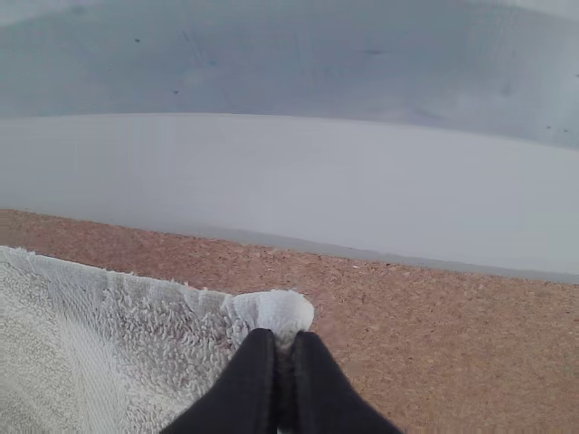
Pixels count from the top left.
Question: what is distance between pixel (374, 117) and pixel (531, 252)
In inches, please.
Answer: 3.2 in

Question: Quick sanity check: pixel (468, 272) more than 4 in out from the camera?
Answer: yes

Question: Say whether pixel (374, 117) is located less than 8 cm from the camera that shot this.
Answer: no

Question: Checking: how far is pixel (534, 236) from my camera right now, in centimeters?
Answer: 17.0 cm

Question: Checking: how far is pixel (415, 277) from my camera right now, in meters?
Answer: 0.173 m

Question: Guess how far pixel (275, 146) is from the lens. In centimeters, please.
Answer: 19.9 cm

